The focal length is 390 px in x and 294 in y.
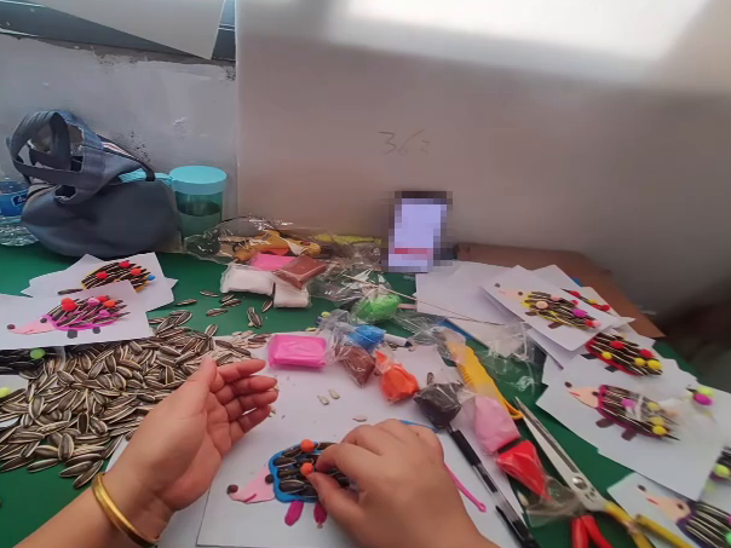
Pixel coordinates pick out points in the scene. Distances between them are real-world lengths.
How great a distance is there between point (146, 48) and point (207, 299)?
0.398 metres

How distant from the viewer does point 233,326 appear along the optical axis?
47.1 cm

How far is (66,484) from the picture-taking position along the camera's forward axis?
30.8cm

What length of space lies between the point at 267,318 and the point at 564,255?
1.728ft

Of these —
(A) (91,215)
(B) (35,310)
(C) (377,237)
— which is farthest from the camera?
(C) (377,237)

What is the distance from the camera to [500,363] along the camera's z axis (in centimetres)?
50.9

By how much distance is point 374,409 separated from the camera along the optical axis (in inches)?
16.66

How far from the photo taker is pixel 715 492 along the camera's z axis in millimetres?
436

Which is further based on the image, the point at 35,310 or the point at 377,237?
the point at 377,237

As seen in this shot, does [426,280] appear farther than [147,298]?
Yes

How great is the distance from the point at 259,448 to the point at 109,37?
1.927 feet

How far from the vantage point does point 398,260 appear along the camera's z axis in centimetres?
65.8

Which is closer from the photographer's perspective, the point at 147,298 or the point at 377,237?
the point at 147,298

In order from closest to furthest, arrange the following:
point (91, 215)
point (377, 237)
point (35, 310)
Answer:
point (35, 310)
point (91, 215)
point (377, 237)

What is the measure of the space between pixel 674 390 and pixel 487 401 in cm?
22.4

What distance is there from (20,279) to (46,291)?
0.074 m

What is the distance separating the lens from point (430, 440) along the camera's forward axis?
1.139 ft

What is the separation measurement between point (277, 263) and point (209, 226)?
12.0 centimetres

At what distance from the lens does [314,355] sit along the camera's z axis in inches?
17.30

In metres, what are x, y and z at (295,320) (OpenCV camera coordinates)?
(-0.094, 0.079, 0.505)

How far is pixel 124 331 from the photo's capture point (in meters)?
0.420

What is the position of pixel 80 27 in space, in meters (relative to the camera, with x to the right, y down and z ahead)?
(-0.307, -0.355, 0.353)

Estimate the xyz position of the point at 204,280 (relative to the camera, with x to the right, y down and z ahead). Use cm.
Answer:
(-22.2, 1.1, 50.6)
